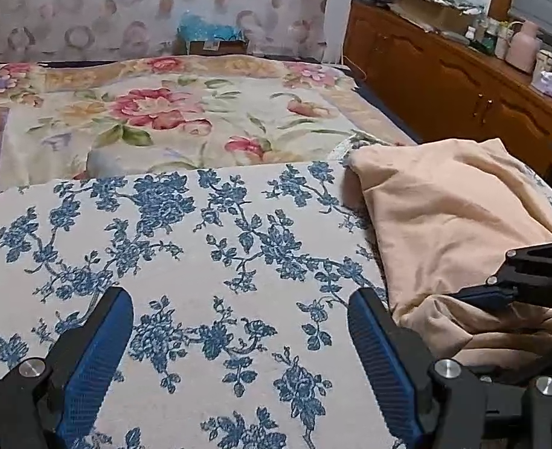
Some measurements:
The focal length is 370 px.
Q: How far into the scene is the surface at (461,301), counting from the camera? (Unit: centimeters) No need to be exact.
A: About 18 centimeters from the camera.
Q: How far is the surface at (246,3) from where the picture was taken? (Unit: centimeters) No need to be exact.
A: The camera is 175 centimeters from the surface at (246,3).
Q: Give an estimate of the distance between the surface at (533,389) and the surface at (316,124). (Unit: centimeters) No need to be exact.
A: About 100 centimeters.
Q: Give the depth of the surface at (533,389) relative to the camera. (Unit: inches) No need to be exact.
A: I'd say 3 inches.
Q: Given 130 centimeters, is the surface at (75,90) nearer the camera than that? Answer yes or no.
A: yes
